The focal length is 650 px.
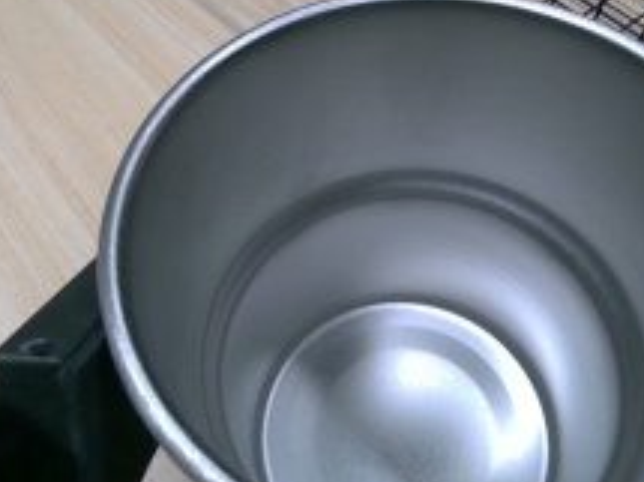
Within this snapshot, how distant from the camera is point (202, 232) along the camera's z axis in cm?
8.9

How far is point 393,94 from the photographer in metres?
0.09

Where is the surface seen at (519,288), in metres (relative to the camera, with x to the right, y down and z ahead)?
(0.034, 0.008, 0.109)

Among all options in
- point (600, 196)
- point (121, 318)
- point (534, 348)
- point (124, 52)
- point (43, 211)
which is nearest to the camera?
point (121, 318)

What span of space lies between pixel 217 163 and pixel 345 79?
22 millimetres

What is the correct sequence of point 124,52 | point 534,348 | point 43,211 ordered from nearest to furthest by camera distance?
point 534,348 < point 43,211 < point 124,52

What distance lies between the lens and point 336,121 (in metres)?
0.10

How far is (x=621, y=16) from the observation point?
0.22 metres

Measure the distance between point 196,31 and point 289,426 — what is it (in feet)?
0.48

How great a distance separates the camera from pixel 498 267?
4.33 inches

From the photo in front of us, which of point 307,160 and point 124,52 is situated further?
point 124,52

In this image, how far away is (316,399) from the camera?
0.384 feet

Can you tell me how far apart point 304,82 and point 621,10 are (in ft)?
0.58

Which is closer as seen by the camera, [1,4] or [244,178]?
[244,178]

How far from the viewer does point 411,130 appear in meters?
0.10

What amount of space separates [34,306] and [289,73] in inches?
4.16

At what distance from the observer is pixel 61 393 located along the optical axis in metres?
0.07

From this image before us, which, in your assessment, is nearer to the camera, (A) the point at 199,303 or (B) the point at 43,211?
(A) the point at 199,303

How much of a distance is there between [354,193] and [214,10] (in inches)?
5.63

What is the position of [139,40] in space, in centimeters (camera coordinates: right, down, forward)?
(-5.9, -6.6, 21.3)

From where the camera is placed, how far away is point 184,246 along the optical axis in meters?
0.09

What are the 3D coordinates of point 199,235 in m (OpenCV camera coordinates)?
(-0.016, -0.001, 0.088)

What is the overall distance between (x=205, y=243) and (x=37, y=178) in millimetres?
112
